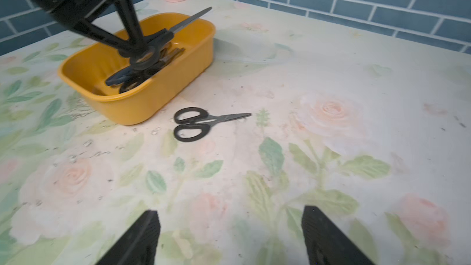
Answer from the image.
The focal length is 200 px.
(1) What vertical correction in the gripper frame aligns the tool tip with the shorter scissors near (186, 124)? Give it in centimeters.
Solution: 6.8 centimeters down
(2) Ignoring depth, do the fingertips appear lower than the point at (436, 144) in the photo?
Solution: yes
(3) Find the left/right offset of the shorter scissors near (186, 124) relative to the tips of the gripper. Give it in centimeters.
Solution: 6.0 centimeters to the left
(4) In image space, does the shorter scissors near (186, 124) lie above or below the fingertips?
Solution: above
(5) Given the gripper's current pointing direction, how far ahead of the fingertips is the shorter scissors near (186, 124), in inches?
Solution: 7.3 inches
